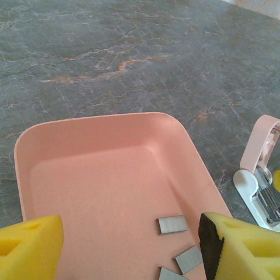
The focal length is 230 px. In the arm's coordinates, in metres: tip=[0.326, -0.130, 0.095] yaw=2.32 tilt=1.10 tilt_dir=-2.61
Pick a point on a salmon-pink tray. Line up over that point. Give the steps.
Salmon-pink tray: pixel (90, 125)
Spot straight below the gripper: (87, 255)
Offset right in the image ≈ -0.014 m
Offset up in the image ≈ 0.082 m
Image right, in the arm's axes = (cos(yaw), sin(yaw)) = (cos(2.32), sin(2.32)) = (-0.681, 0.732)
Image up, in the arm's axes = (-sin(yaw), cos(yaw)) = (-0.732, -0.681)
Move = offset right × image right + offset up × image up = -0.014 × (-0.681, 0.732) + 0.082 × (-0.732, -0.681) = (-0.050, -0.066) m
Target = tip + move = (0.326, -0.130) + (-0.050, -0.066) = (0.276, -0.196) m
Length of the move = √((-0.050)² + (-0.066)²) = 0.083 m
Lined up before moving (within 0.02 m)? 0.083 ≥ 0.02, so no
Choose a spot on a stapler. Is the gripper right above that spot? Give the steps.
Stapler: pixel (259, 169)
Spot straight below the gripper: (87, 255)
Offset right in the image ≈ 0.160 m
Offset up in the image ≈ 0.081 m
Image right, in the arm's axes = (cos(yaw), sin(yaw)) = (cos(2.32), sin(2.32)) = (-0.681, 0.732)
Image up, in the arm's axes = (-sin(yaw), cos(yaw)) = (-0.732, -0.681)
Move = offset right × image right + offset up × image up = 0.160 × (-0.681, 0.732) + 0.081 × (-0.732, -0.681) = (-0.168, 0.062) m
Target = tip + move = (0.326, -0.130) + (-0.168, 0.062) = (0.158, -0.068) m
Length of the move = √((-0.168)² + 0.062²) = 0.179 m
Lined up (within 0.02 m)? 0.179 ≥ 0.02, so no
